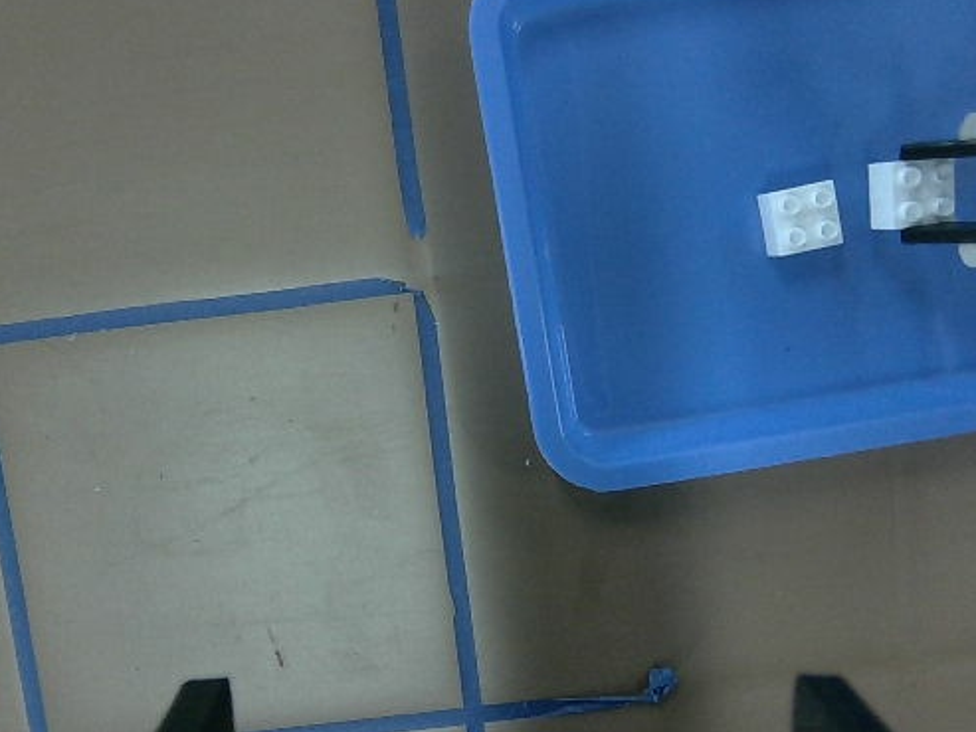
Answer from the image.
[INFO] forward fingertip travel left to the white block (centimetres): 28.3
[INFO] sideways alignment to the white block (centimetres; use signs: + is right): 20.7
